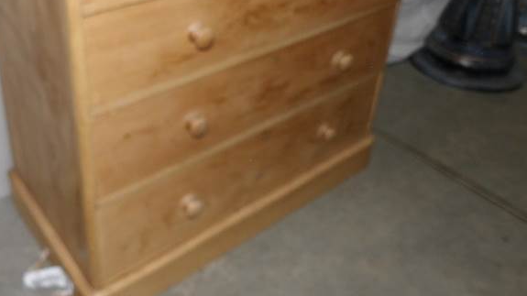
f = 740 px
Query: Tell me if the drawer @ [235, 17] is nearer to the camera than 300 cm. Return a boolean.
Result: True
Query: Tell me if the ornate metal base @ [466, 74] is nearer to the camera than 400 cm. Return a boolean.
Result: True
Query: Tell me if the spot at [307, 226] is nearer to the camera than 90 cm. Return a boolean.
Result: False
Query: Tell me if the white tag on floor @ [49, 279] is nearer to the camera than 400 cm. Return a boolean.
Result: True
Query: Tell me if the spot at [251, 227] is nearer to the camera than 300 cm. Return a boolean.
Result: True
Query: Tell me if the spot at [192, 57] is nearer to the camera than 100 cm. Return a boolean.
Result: False
